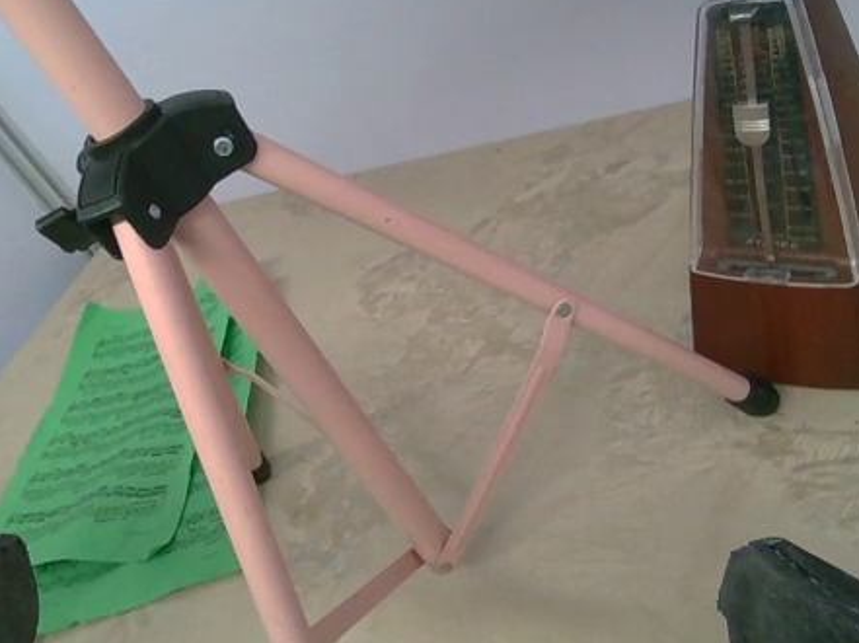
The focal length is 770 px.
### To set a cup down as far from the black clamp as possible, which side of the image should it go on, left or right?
right

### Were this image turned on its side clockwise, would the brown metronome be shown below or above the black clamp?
below

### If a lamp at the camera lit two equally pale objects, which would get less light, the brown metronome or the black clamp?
the brown metronome

